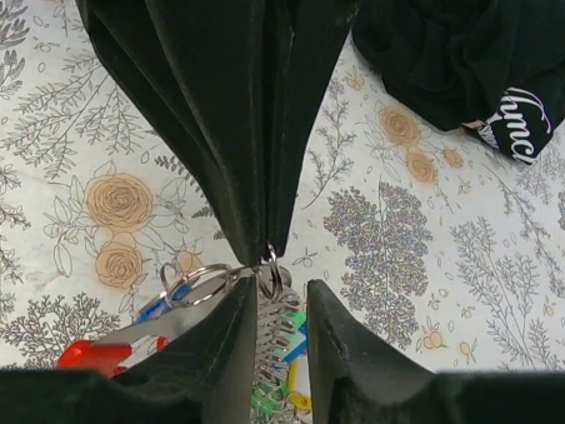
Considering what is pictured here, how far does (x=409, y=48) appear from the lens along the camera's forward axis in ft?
1.313

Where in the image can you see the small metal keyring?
[271, 265]

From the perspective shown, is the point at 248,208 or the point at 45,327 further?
the point at 45,327

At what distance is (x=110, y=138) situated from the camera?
0.313m

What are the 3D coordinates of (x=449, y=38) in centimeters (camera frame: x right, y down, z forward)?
(13.7, -14.2, 40.4)

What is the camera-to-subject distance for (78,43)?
1.102 feet

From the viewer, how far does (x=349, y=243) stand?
34.3cm

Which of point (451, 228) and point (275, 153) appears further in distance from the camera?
point (451, 228)

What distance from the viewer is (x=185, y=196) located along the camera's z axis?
1.029 ft

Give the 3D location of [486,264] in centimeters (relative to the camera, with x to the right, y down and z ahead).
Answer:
(16.0, 4.1, 37.9)

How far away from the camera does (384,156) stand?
391 mm

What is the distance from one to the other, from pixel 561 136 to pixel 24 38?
0.482 m

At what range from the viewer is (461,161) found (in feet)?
1.382

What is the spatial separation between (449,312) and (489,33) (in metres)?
0.227

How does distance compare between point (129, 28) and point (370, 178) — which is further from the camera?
point (370, 178)

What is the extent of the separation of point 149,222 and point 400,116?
234 mm

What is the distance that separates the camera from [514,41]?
403 millimetres

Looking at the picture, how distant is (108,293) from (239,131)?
196mm
